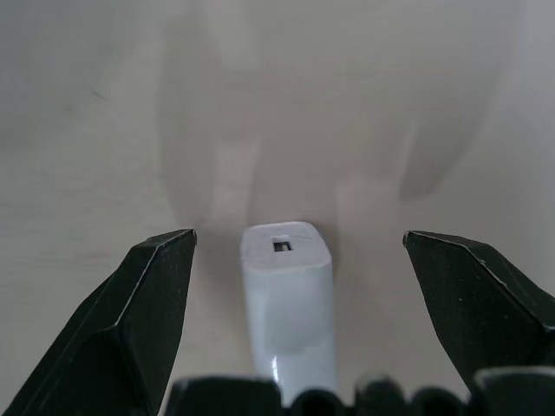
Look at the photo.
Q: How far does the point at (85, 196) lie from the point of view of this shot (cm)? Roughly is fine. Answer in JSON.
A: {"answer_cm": 10}
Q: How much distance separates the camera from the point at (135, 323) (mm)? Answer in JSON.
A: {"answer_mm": 63}
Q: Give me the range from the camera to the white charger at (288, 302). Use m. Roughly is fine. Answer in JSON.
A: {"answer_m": 0.09}
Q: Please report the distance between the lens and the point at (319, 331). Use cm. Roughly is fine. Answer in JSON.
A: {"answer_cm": 9}
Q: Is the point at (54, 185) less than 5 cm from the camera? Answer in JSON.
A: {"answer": false}
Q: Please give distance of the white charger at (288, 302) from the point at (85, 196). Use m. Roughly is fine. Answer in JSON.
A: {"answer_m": 0.07}
